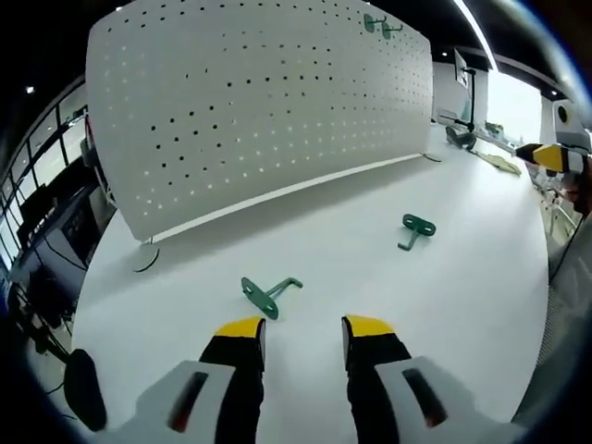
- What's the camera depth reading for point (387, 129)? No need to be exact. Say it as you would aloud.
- thirty-five centimetres
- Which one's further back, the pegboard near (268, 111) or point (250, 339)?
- the pegboard near (268, 111)
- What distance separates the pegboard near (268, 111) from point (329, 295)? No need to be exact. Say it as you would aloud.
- twenty-four centimetres
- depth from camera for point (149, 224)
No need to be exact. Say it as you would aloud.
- twenty-two centimetres
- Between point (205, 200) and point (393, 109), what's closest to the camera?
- point (205, 200)
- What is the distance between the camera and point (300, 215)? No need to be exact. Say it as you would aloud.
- twenty-six centimetres
